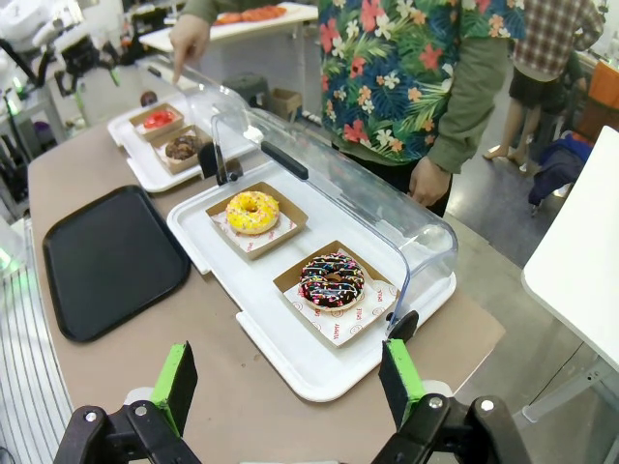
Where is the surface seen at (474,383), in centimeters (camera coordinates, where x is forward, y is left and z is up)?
(121.3, -65.7, -57.6)

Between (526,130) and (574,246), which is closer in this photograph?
(574,246)

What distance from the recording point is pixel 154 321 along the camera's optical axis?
0.497 meters

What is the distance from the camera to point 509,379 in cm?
120.3

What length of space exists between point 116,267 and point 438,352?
1.823 ft

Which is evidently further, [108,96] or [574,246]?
[108,96]

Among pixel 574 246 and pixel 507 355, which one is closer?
pixel 574 246

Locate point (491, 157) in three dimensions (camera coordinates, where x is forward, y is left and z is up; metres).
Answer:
(2.330, -1.358, 0.614)

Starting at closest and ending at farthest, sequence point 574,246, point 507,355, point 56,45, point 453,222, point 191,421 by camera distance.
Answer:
point 191,421 → point 56,45 → point 574,246 → point 507,355 → point 453,222

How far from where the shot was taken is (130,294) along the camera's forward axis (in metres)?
0.529

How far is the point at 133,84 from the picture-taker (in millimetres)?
3197

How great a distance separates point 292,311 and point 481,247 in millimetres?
1531

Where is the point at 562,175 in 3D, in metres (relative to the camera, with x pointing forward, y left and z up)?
(1.606, -1.435, 0.363)

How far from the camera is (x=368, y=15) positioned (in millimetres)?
569

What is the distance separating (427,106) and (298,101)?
7.796 feet

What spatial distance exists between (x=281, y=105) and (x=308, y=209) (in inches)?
94.43

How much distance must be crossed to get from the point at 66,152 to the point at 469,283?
173.5 centimetres

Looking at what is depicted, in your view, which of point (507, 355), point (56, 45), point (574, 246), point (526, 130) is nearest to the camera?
point (56, 45)

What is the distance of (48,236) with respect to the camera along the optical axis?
620 millimetres

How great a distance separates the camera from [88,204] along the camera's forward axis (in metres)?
0.678

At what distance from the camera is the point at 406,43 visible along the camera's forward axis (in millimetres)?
559

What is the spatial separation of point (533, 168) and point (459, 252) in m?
1.220

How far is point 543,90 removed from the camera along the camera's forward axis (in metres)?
1.769
